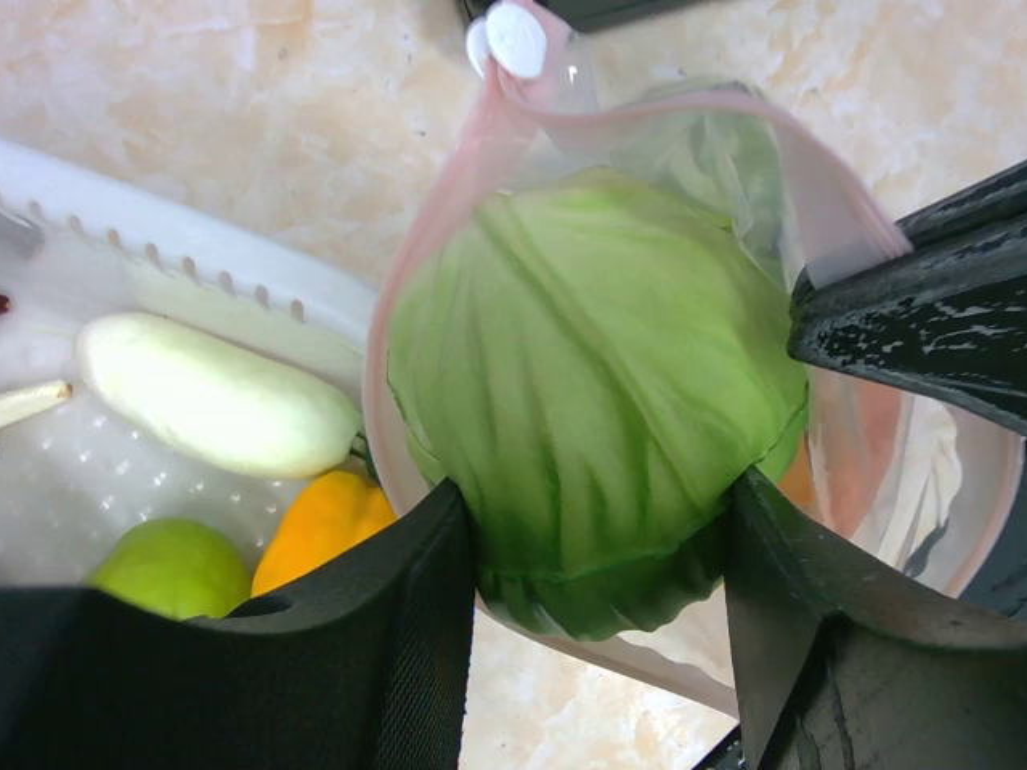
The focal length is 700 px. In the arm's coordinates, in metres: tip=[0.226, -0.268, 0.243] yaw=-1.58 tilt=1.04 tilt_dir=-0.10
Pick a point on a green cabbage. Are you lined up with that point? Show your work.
Green cabbage: at (599, 385)
Going straight down, the gripper lands at: (608, 475)
Error right in the image ≈ -0.007 m
Error up in the image ≈ 0.014 m
Image right, in the arm's axes = (cos(yaw), sin(yaw)) = (cos(-1.58), sin(-1.58)) = (-0.009, -1.000)
Image up, in the arm's axes = (-sin(yaw), cos(yaw)) = (1.000, -0.009)
Move = error right × image right + error up × image up = -0.007 × (-0.009, -1.000) + 0.014 × (1.000, -0.009) = (0.014, 0.007) m
Goal = tip + move = (0.226, -0.268) + (0.014, 0.007) = (0.240, -0.261) m
Length of the move = √(0.014² + 0.007²) = 0.016 m
Lined up (within 0.02 m)? 0.016 < 0.02, so yes
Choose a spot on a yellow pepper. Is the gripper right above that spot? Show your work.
Yellow pepper: at (339, 512)
Going straight down, the gripper lands at: (608, 475)
Error right in the image ≈ -0.089 m
Error up in the image ≈ -0.012 m
Image right, in the arm's axes = (cos(yaw), sin(yaw)) = (cos(-1.58), sin(-1.58)) = (-0.009, -1.000)
Image up, in the arm's axes = (-sin(yaw), cos(yaw)) = (1.000, -0.009)
Move = error right × image right + error up × image up = -0.089 × (-0.009, -1.000) + (-0.012) × (1.000, -0.009) = (-0.011, 0.089) m
Goal = tip + move = (0.226, -0.268) + (-0.011, 0.089) = (0.215, -0.179) m
Length of the move = √((-0.011)² + 0.089²) = 0.090 m
Lined up (within 0.02 m)? 0.090 ≥ 0.02, so no
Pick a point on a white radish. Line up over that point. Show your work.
White radish: at (239, 409)
Going straight down, the gripper lands at: (608, 475)
Error right in the image ≈ -0.133 m
Error up in the image ≈ 0.031 m
Image right, in the arm's axes = (cos(yaw), sin(yaw)) = (cos(-1.58), sin(-1.58)) = (-0.009, -1.000)
Image up, in the arm's axes = (-sin(yaw), cos(yaw)) = (1.000, -0.009)
Move = error right × image right + error up × image up = -0.133 × (-0.009, -1.000) + 0.031 × (1.000, -0.009) = (0.032, 0.133) m
Goal = tip + move = (0.226, -0.268) + (0.032, 0.133) = (0.258, -0.135) m
Length of the move = √(0.032² + 0.133²) = 0.137 m
Lined up before moving (within 0.02 m)? 0.137 ≥ 0.02, so no
